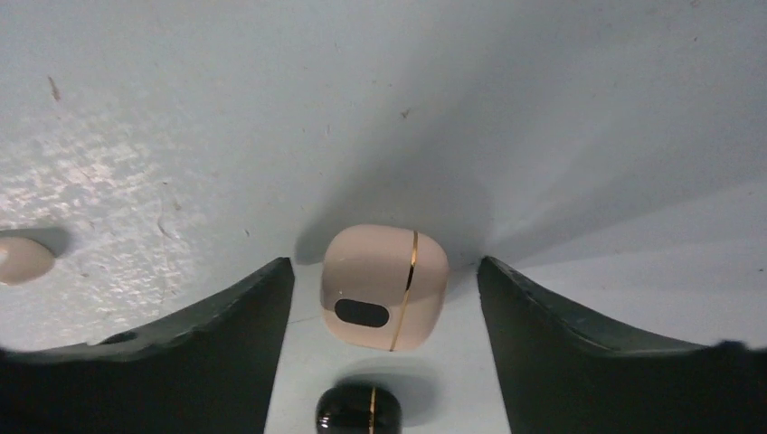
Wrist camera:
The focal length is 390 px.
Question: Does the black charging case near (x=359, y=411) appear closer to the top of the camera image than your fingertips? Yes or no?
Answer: No.

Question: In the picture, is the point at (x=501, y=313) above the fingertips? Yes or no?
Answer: No.

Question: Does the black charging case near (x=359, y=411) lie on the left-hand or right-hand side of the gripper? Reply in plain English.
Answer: To center on the black charging case near (x=359, y=411), the arm must translate left.

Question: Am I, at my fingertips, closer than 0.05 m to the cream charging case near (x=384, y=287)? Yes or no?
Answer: Yes

